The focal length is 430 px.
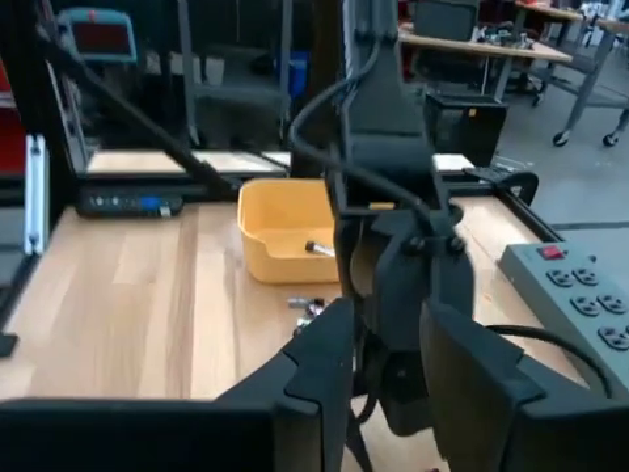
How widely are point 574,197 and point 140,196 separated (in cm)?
276.1

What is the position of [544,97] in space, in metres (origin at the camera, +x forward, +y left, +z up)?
(4.389, -2.481, 1.494)

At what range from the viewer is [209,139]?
8.727 ft

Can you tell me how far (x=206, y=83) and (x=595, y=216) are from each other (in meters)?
2.600

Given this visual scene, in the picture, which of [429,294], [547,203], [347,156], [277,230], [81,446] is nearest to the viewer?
[81,446]

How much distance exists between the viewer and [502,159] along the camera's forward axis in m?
3.003

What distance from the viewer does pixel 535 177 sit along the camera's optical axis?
0.764 meters

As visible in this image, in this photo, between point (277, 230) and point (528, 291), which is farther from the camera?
point (277, 230)

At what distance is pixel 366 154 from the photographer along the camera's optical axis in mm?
282

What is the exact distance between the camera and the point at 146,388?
40.2 cm

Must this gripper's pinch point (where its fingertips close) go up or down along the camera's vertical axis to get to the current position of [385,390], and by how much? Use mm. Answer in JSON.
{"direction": "down", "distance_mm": 77}

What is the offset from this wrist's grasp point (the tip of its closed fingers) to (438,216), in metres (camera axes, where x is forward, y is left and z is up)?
(0.116, -0.047, 0.029)

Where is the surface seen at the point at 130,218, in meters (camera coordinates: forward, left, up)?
(0.623, 0.259, 0.025)

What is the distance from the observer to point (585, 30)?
3246mm

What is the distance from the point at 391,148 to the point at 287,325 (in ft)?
0.856

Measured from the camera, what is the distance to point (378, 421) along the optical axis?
388 millimetres

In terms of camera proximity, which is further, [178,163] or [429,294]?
[178,163]

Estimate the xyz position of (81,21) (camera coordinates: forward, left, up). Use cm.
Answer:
(209.7, 109.5, 101.4)

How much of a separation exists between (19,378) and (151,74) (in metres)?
2.731

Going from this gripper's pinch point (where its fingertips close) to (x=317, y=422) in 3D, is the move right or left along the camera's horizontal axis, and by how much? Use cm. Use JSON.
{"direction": "left", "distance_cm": 1.9}

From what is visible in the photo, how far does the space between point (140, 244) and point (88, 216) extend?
101mm

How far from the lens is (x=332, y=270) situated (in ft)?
1.693

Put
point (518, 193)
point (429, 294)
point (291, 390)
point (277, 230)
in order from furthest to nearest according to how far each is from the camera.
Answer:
point (518, 193), point (277, 230), point (429, 294), point (291, 390)

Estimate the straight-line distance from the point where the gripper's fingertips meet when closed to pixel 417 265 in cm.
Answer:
11.8

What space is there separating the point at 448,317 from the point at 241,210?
1.501 feet

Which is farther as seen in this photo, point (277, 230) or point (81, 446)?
point (277, 230)

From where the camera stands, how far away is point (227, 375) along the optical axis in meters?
0.419
